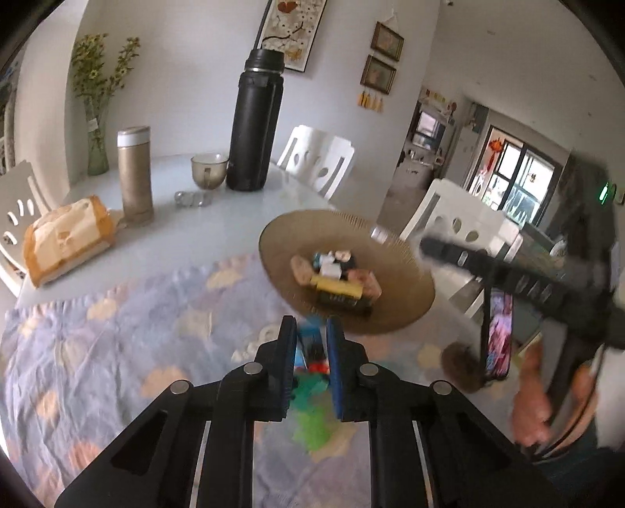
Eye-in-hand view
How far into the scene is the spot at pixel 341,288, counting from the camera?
Somewhere near 0.341 m.
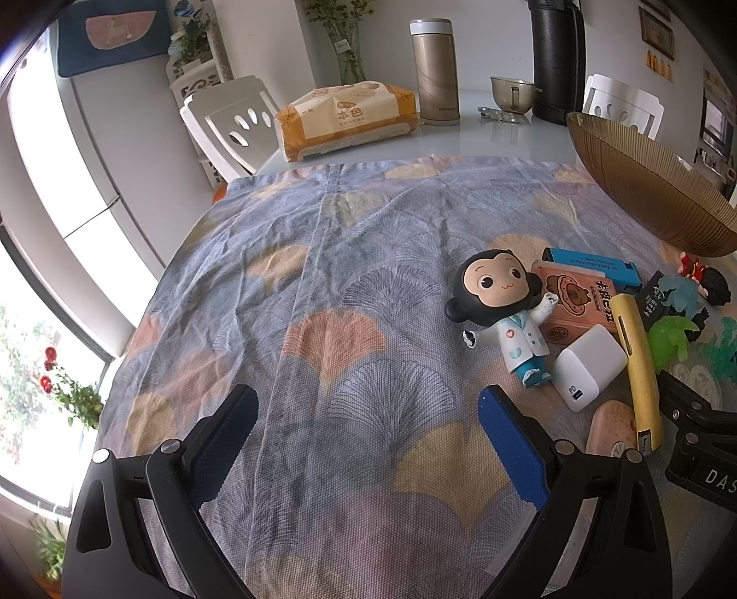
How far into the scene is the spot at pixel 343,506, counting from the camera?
Somewhere near 0.092 m.
